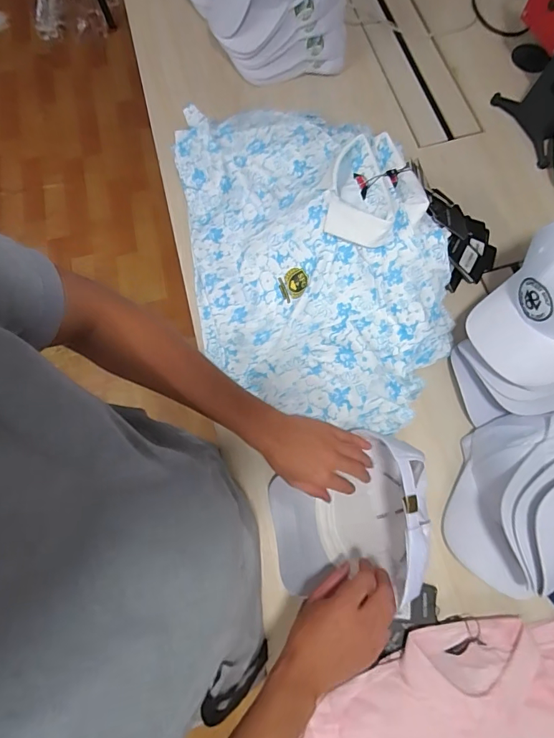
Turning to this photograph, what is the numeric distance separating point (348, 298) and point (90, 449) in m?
0.439

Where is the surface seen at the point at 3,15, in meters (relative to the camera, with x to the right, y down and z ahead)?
(-1.224, -1.619, 1.958)

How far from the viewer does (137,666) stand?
289 mm

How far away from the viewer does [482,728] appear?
0.554m

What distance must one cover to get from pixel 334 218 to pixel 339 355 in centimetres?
20.1

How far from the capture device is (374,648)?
48.0 centimetres

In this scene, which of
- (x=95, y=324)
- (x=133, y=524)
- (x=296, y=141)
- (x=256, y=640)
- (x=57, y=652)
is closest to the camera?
(x=57, y=652)

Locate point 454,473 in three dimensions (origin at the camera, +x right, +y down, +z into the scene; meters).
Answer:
(0.283, 0.158, 0.665)

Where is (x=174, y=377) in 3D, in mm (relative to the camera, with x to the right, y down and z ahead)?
(-103, 4, 467)

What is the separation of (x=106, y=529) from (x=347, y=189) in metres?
0.530

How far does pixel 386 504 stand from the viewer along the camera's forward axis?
658 millimetres

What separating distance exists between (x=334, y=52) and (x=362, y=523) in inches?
35.69

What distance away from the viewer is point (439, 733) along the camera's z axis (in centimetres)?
55.8

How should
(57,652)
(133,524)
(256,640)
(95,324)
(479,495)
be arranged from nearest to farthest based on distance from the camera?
(57,652)
(133,524)
(95,324)
(256,640)
(479,495)

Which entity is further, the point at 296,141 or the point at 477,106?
the point at 477,106

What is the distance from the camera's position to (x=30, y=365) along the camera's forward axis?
301mm

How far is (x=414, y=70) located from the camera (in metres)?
0.952

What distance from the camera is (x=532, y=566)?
515 millimetres

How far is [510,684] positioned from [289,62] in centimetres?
110.7

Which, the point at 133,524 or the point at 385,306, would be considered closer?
the point at 133,524

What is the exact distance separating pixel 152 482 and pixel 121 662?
12.6 centimetres

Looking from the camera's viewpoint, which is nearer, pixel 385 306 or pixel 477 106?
pixel 385 306

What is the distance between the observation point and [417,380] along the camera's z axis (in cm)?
68.5
